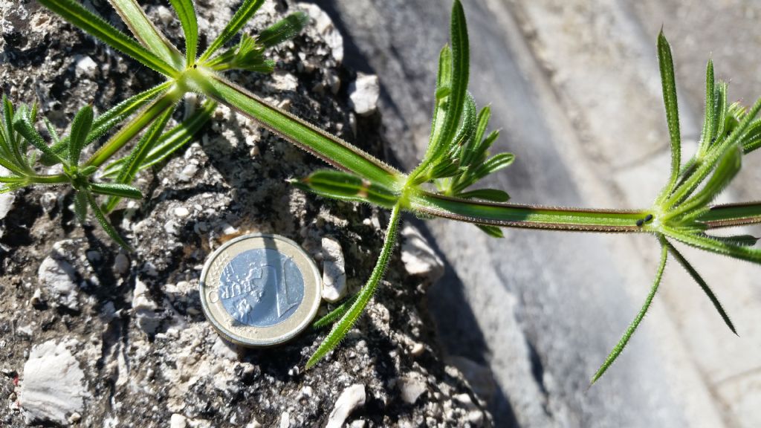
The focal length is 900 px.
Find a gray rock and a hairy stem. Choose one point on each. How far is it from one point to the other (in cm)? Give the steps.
Gray rock: pixel (53, 384), depth ≈ 16.9 cm
Hairy stem: pixel (134, 126), depth ≈ 16.6 cm
Offset in the image plane ≈ 5.1 cm
Depth offset = 16.9 - 16.6 = 0.3 cm
Distance = √(offset in the image plane² + depth offset²) = √(5.1² + 0.3²) = 5.1 cm
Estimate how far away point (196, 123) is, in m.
0.176
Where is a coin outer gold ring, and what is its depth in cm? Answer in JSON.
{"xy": [258, 332], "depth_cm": 17.0}
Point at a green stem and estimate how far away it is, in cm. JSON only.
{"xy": [528, 215], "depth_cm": 15.4}
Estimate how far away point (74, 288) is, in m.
0.174
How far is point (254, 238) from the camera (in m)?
0.177
